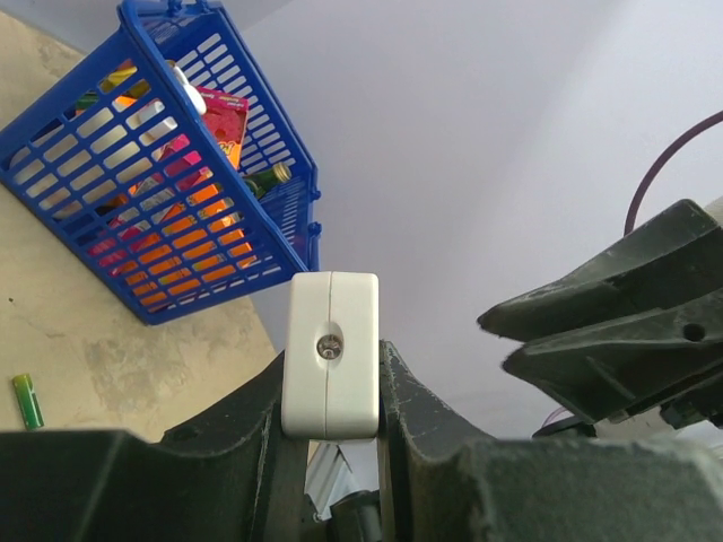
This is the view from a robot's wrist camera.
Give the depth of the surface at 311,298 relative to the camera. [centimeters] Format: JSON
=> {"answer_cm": 9.3}
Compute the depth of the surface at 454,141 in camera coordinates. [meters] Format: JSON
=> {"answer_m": 0.757}
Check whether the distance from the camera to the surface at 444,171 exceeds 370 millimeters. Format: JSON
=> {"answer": true}
